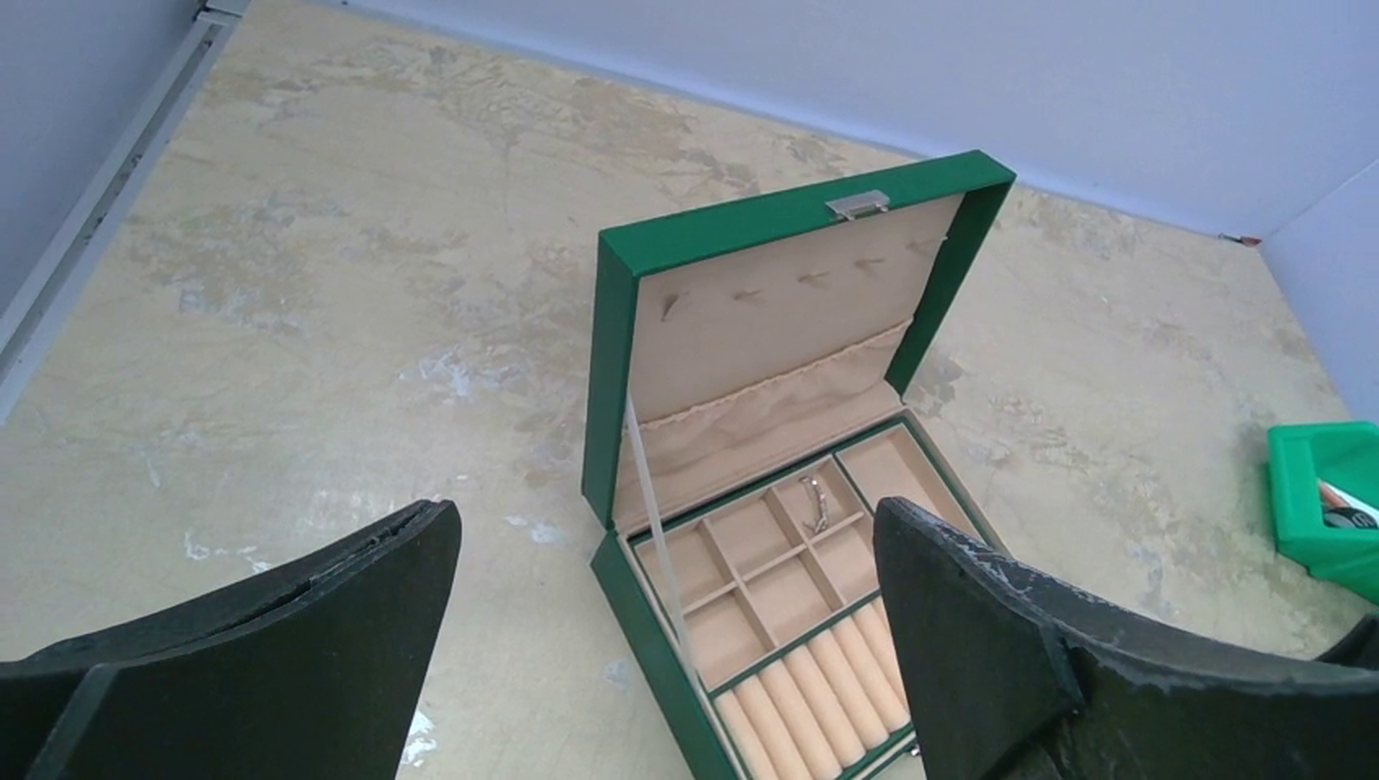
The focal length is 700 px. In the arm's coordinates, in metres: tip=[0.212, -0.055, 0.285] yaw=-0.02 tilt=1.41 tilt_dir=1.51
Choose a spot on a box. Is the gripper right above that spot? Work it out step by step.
Box: at (773, 296)
Where the gripper would land: (541, 710)
Gap right in the picture ≈ 0.076 m
Gap up in the picture ≈ 0.169 m
Picture right, in the arm's axes = (cos(yaw), sin(yaw)) = (cos(-0.02), sin(-0.02)) = (1.000, -0.020)
Picture up, in the arm's axes = (-sin(yaw), cos(yaw)) = (0.020, 1.000)
Move = gap right × picture right + gap up × picture up = 0.076 × (1.000, -0.020) + 0.169 × (0.020, 1.000) = (0.079, 0.167) m
Target = tip + move = (0.212, -0.055) + (0.079, 0.167) = (0.291, 0.112) m
Length of the move = √(0.079² + 0.167²) = 0.185 m
Lined up (within 0.02 m)? 0.185 ≥ 0.02, so no
